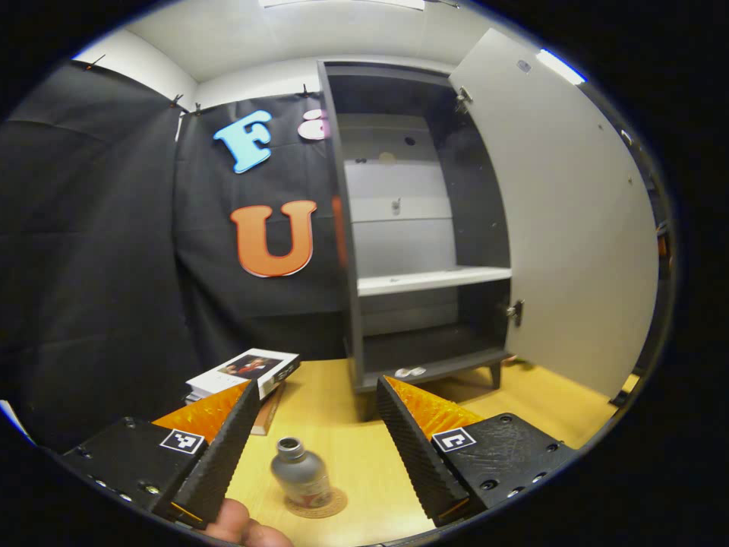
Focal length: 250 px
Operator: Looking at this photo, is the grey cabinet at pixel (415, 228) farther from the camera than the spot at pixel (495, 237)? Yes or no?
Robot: Yes.
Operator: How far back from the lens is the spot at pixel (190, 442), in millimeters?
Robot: The spot at pixel (190, 442) sits about 51 millimeters away.
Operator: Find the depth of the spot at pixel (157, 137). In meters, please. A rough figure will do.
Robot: Looks like 0.53 meters.
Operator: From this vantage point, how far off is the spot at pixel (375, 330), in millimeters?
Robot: About 653 millimeters.
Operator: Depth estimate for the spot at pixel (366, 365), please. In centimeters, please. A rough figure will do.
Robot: About 47 centimeters.
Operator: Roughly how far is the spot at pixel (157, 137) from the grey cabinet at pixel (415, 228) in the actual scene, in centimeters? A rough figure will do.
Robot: It comes to 102 centimeters.
